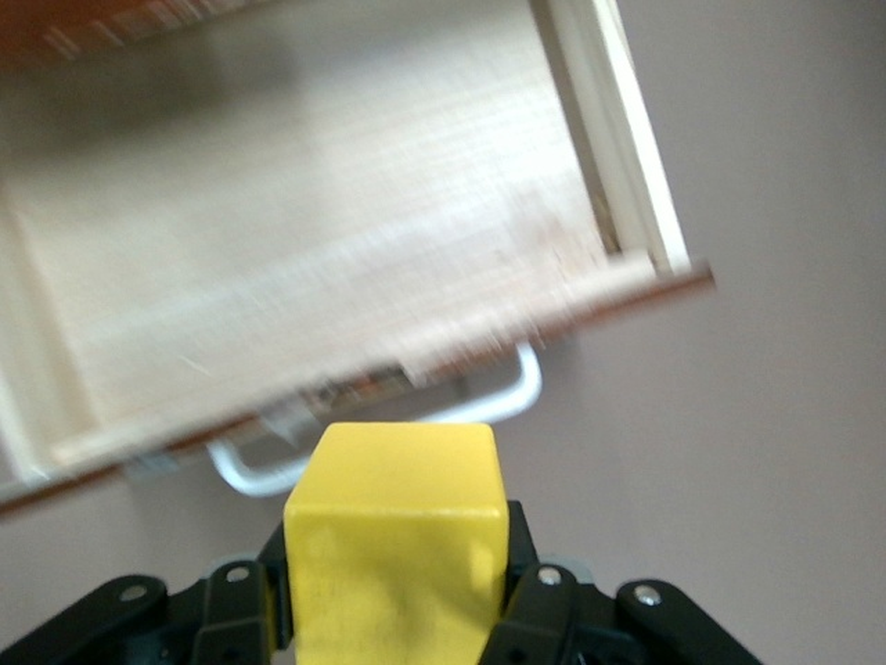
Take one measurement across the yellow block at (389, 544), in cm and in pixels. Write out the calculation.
Actual size ≈ 4.8 cm
Endpoints: (287, 544), (507, 544)
Apparent size = 507 − 287 = 220 px
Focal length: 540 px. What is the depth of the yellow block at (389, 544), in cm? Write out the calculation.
Depth = focal length × actual size ÷ apparent size = 540 × 4.8 ÷ 220 = 11.8 cm
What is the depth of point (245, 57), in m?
0.280
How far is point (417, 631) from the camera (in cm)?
12.1
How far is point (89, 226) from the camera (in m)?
0.278
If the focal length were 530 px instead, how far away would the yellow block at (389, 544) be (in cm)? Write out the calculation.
Depth = focal length × actual size ÷ apparent size = 530 × 4.8 ÷ 220 = 11.6 cm
